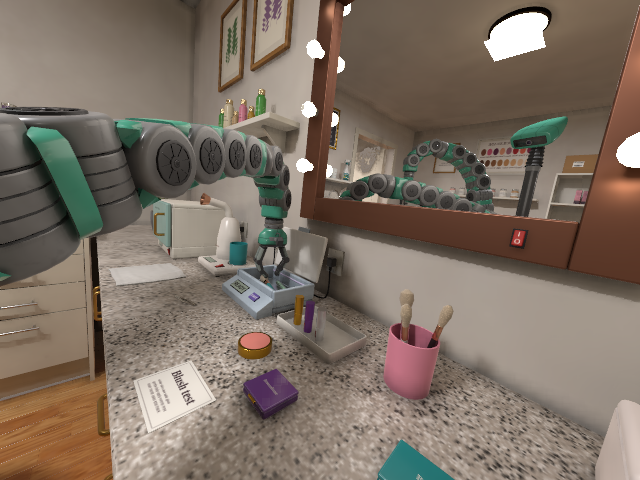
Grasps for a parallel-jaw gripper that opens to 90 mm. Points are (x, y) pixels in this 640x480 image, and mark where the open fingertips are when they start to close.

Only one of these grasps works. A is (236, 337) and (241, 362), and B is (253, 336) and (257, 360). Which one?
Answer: B

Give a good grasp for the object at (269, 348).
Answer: [[233, 348], [276, 347]]

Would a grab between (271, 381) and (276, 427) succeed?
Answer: No

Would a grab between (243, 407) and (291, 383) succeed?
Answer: Yes

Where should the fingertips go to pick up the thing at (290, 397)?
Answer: [[244, 405], [301, 398]]

